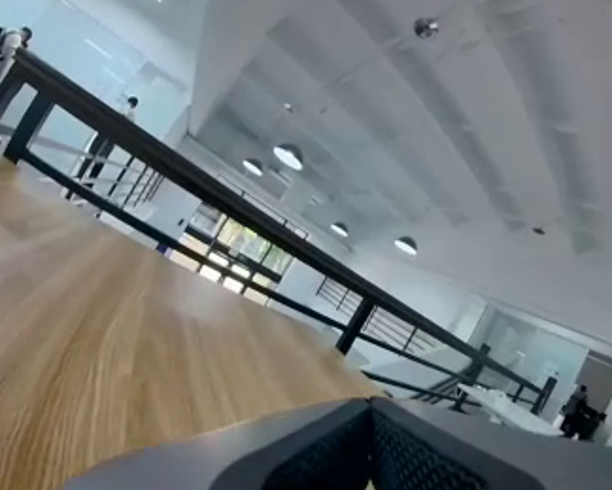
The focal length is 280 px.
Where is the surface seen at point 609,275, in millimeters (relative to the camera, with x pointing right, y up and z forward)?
(4971, -453, 3135)

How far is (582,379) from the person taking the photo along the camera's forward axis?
338.4 cm

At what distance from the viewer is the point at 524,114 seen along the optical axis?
2485 mm

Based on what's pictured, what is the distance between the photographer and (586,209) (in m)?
2.823

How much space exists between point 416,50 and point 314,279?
5.437 m

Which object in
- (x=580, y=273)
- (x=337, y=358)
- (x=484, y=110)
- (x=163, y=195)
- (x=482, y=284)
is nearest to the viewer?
(x=337, y=358)

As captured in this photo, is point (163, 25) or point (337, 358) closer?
point (337, 358)

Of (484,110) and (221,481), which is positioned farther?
(484,110)

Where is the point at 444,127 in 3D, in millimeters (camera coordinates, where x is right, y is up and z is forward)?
(1806, 1618, 3427)

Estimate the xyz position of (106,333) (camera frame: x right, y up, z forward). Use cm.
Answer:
(-24.0, -10.0, 31.2)

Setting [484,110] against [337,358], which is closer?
[337,358]

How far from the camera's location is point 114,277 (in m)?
0.473

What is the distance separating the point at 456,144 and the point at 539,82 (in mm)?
1539

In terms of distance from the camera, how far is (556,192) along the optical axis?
303.1 centimetres

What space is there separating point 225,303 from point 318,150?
5381 millimetres

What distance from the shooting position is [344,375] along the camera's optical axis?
0.655 m

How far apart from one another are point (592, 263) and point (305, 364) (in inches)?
219.55

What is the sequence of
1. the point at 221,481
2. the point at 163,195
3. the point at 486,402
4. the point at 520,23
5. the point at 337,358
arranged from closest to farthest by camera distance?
the point at 221,481 → the point at 337,358 → the point at 486,402 → the point at 520,23 → the point at 163,195

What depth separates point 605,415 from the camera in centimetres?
275.7

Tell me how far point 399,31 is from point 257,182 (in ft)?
15.665

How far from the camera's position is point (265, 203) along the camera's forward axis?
7.079 m

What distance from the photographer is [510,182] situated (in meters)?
3.550

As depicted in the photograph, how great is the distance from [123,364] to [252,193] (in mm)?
6877
